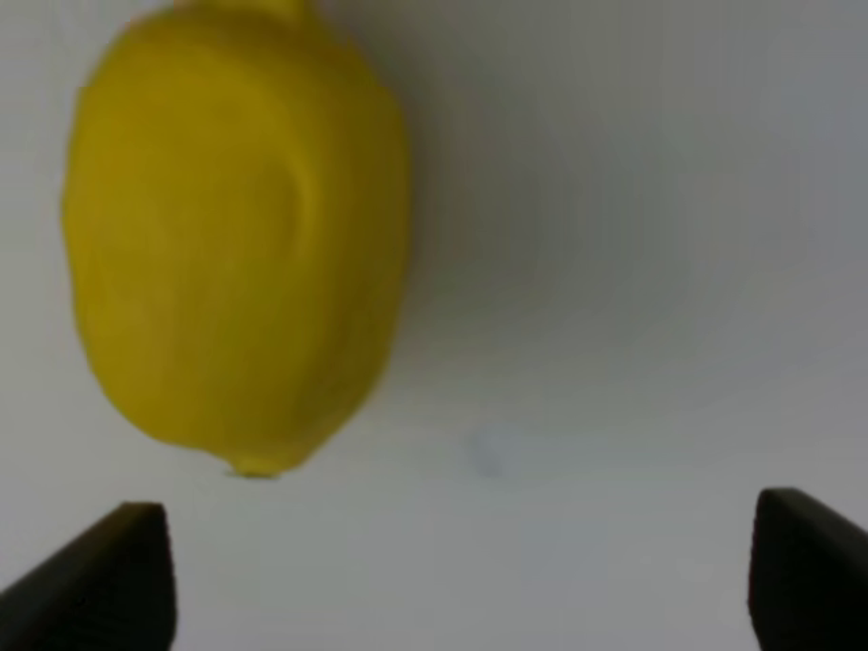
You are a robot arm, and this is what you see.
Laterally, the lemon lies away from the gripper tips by 35 mm to the left.
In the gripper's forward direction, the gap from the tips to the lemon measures 27 mm.
